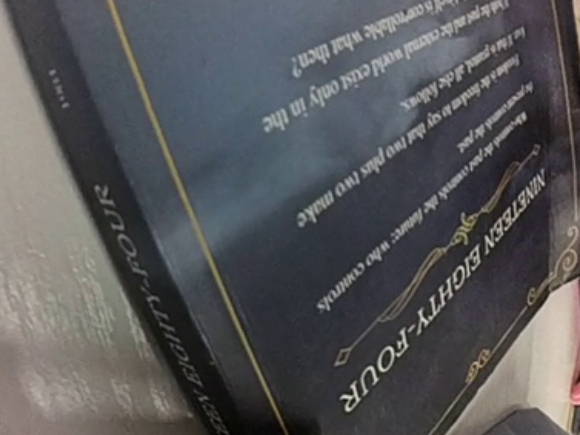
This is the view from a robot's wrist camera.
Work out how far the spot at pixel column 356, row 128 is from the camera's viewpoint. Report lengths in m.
approximately 0.094 m
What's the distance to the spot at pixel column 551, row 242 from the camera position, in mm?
approximately 180 mm
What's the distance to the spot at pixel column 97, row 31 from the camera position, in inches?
approximately 2.3 in
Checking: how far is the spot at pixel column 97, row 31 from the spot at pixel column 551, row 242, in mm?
approximately 175 mm
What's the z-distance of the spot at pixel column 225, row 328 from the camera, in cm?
approximately 8.0 cm
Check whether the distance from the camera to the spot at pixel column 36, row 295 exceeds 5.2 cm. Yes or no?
yes
